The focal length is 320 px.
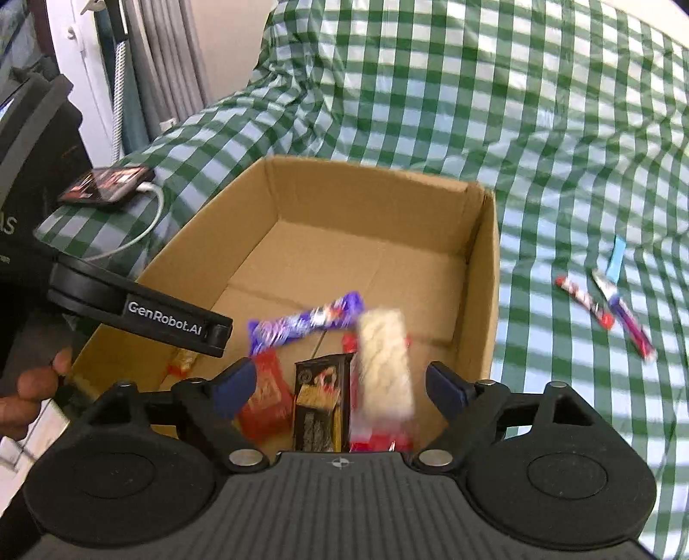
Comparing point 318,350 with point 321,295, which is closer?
point 318,350

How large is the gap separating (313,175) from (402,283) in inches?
6.48

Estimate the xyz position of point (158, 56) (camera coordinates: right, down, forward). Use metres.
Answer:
(-0.496, -0.626, 0.593)

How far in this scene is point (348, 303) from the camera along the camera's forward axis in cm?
31.5

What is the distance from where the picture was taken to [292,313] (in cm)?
33.2

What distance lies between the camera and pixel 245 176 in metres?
0.347

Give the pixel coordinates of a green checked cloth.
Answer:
[495,108]

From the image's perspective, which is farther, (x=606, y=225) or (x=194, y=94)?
(x=194, y=94)

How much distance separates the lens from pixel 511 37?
0.366 metres

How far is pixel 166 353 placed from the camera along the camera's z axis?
0.277 metres

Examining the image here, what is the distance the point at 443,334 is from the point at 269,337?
16.5 cm

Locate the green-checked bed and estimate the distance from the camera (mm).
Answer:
(538,108), 410 mm

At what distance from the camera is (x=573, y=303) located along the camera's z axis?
1.107 ft

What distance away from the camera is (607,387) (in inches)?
10.02

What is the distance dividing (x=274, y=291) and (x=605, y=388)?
0.394 metres

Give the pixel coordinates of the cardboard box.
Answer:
[482,276]

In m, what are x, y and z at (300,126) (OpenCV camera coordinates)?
(-0.075, -0.293, 0.529)

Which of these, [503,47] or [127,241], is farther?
[503,47]

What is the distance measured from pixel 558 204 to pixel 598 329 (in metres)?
0.222

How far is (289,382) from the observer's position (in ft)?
0.919
